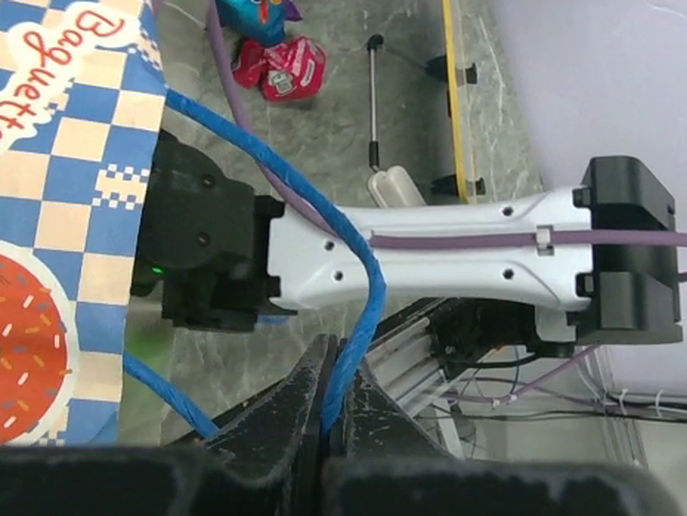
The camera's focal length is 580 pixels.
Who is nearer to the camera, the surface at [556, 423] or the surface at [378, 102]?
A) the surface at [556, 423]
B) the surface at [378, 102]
B
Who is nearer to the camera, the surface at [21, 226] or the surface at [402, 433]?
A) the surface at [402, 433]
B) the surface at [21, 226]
A
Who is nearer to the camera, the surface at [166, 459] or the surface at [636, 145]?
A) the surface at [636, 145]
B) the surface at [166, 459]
B
